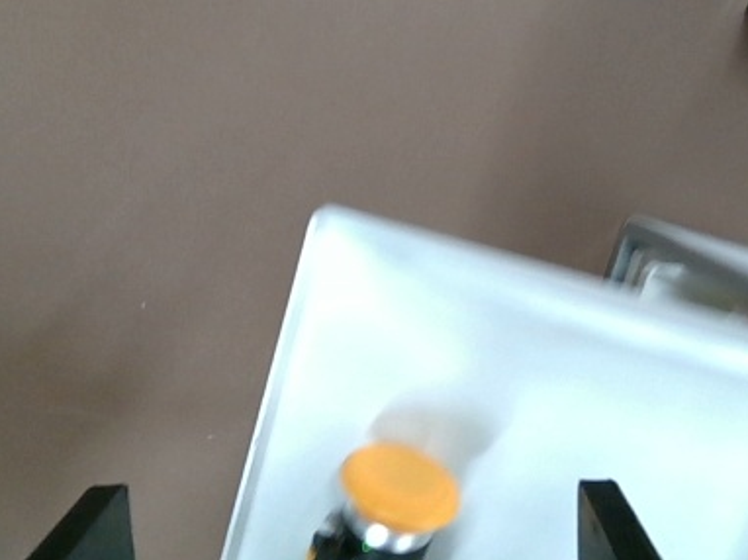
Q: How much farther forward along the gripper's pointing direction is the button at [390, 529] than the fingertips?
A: For the fingertips to be even with the button at [390, 529], the arm must advance 6.4 centimetres.
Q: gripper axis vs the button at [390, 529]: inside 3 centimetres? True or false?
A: False.
